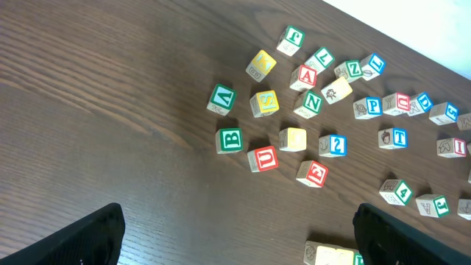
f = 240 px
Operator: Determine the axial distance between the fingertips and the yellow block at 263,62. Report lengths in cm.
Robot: Approximately 29.4 cm.
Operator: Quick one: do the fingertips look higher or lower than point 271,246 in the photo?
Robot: The fingertips are higher in the photo.
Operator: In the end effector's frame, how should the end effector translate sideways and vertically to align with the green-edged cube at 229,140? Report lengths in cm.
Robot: It's 0.9 cm to the left and 7.8 cm down in the gripper's frame.
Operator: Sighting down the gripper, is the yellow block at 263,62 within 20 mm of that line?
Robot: no
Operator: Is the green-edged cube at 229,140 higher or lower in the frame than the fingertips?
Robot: The green-edged cube at 229,140 is higher in the frame.
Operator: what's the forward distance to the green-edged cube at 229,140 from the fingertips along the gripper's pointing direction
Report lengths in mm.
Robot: 210 mm along the approach axis.
